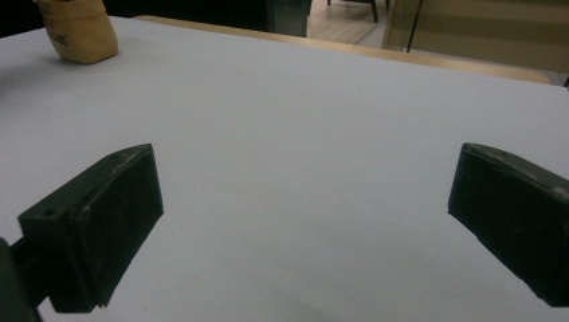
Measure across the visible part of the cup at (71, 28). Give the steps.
Real size ~ 7.7 cm
Edges: (49, 37), (106, 16)
Apparent size = sqrt((106 - 49)**2 + (37 - 16)**2) = 61 px
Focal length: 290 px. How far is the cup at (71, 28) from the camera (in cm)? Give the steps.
Depth = focal length * real size / apparent size = 290 * 7.7 / 61 = 36.6 cm
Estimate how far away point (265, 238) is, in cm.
17.5
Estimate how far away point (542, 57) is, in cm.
121.6
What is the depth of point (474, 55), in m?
1.335
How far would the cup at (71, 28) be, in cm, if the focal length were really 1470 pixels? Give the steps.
Depth = focal length * real size / apparent size = 1470 * 7.7 / 61 = 185.6 cm
